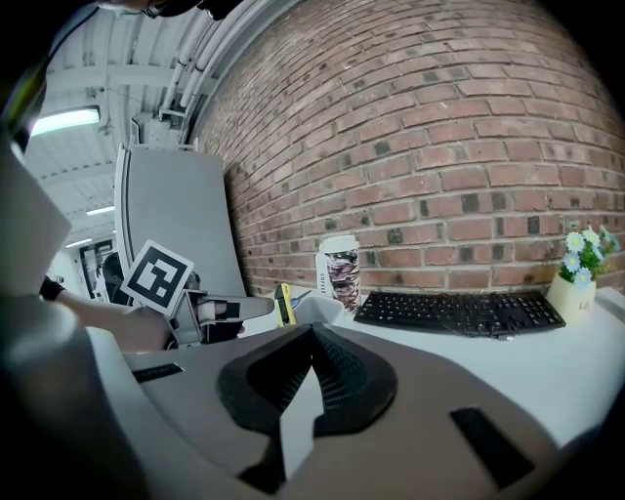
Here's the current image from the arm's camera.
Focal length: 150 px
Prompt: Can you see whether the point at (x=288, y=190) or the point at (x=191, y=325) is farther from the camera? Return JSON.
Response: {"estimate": "point at (x=288, y=190)"}

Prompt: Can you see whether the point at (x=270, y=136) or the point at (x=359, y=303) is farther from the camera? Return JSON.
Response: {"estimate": "point at (x=270, y=136)"}

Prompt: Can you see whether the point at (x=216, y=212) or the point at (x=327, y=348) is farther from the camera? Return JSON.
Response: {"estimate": "point at (x=216, y=212)"}

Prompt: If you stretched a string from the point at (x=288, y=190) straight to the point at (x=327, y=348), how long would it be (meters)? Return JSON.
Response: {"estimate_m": 0.533}

